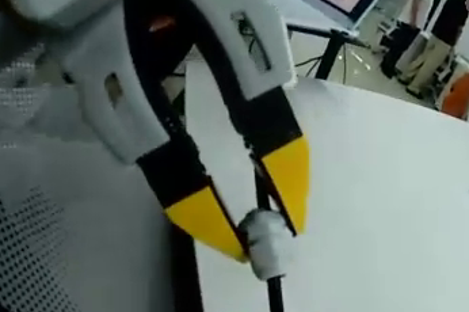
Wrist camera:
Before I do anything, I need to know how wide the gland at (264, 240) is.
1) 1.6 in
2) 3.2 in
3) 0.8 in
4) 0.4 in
3
